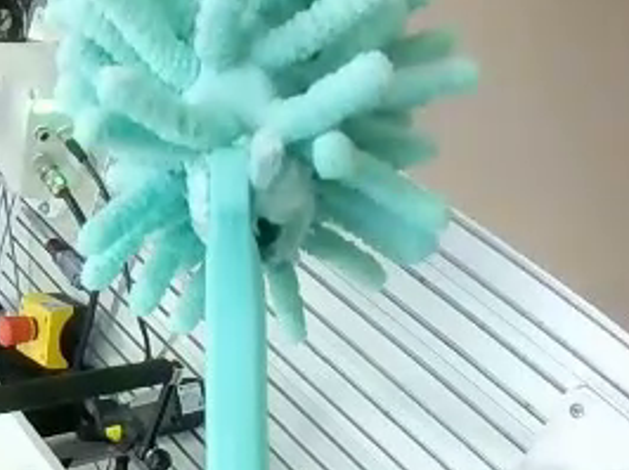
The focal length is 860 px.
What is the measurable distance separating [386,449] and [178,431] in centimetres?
25.8

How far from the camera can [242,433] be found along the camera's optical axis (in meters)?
0.137

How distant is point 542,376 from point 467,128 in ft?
0.735

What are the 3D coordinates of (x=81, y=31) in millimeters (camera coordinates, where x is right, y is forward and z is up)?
(-48, 174, 44)

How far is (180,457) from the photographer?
90.3cm

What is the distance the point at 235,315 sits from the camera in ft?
0.486

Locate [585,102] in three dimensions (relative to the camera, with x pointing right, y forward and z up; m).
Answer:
(0.154, 0.470, 0.078)

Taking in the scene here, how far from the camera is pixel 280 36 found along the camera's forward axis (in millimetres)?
168

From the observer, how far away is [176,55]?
16.8 centimetres

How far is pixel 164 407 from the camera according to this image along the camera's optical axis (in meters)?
0.849

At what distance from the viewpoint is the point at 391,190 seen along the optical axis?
17.3 centimetres

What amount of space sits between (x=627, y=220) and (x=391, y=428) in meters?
0.349

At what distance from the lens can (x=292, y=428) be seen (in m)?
0.809

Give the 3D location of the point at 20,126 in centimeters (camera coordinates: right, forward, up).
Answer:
(-32.8, 92.3, 13.0)

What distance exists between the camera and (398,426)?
0.732 m
